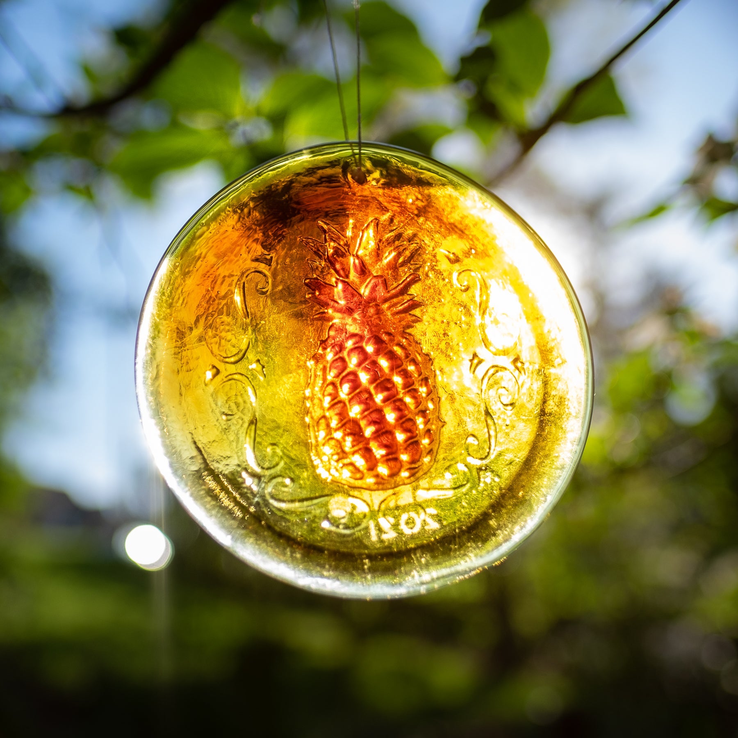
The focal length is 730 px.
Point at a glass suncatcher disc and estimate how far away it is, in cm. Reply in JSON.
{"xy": [365, 372], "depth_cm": 16.6}
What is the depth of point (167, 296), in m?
0.169
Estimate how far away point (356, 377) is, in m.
0.165
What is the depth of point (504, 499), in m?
0.166
